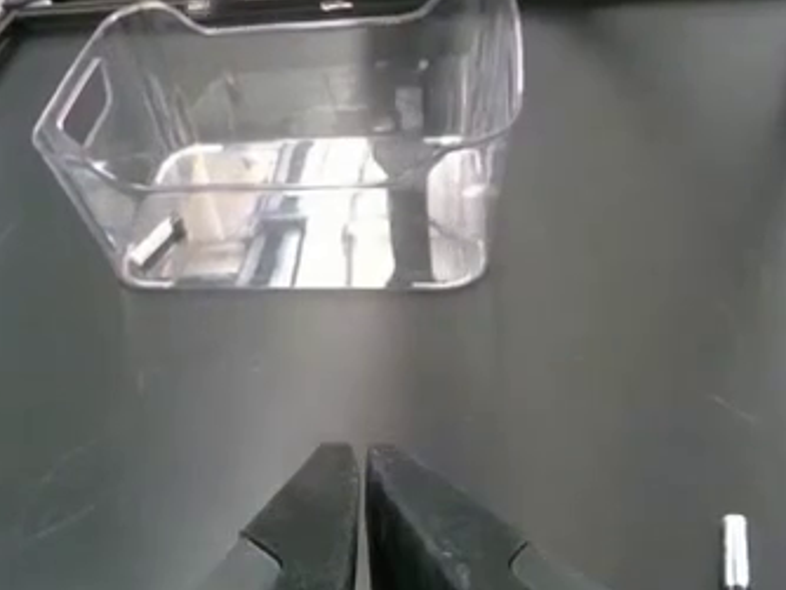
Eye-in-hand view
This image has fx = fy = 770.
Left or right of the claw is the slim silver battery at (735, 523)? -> right
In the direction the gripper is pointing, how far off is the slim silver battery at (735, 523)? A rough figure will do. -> about 193 millimeters
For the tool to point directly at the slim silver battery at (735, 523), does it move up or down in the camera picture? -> down
